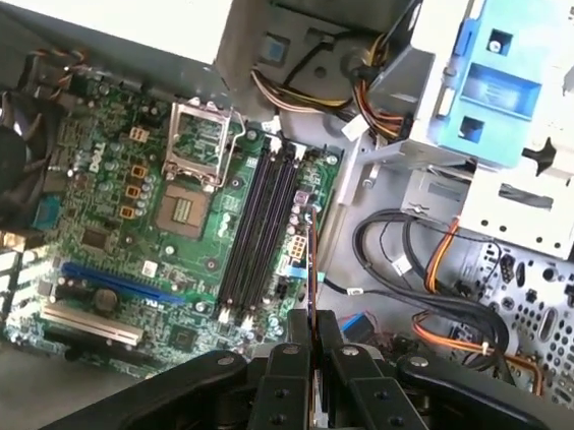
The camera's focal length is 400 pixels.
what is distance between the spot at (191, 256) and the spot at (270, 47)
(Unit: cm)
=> approximately 19.5 cm
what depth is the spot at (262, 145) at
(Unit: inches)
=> approximately 13.1 in
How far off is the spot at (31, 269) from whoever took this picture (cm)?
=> approximately 35.1 cm
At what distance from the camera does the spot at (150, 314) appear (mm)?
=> approximately 356 mm
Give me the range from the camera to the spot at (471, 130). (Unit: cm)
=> approximately 20.0 cm
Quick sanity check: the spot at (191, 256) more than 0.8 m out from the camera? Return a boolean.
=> false
